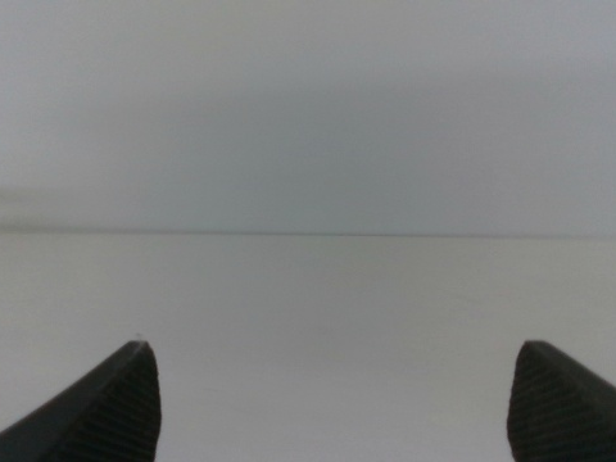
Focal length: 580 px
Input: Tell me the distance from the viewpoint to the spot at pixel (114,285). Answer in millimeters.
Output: Seen from the camera, the spot at pixel (114,285) lies at a depth of 625 mm.
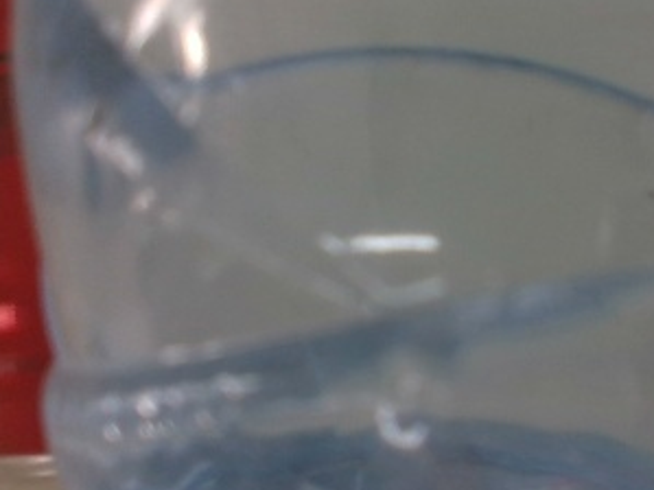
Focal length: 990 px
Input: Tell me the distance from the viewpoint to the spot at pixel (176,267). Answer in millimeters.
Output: Seen from the camera, the spot at pixel (176,267) lies at a depth of 266 mm.
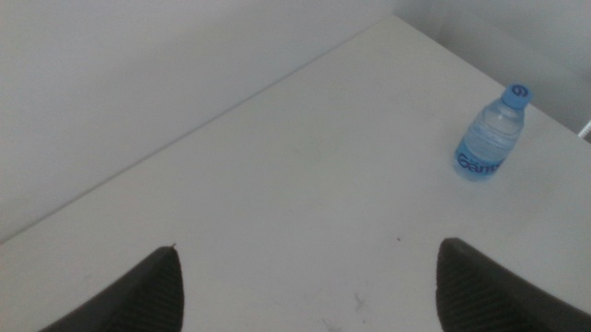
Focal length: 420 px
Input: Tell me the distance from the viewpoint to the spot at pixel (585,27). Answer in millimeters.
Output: Seen from the camera, the spot at pixel (585,27) lies at a depth of 710 mm.
